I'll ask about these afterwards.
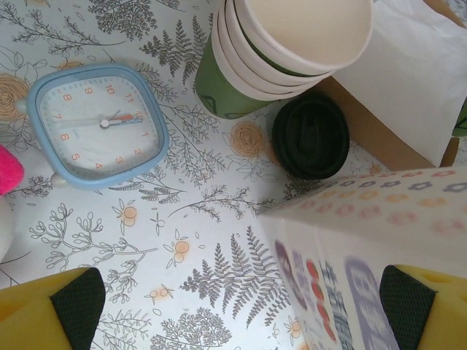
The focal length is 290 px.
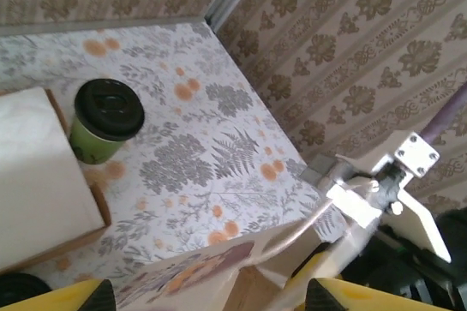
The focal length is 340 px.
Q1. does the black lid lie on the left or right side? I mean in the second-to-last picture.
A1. Right.

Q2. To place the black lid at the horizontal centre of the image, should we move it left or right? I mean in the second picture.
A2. Right.

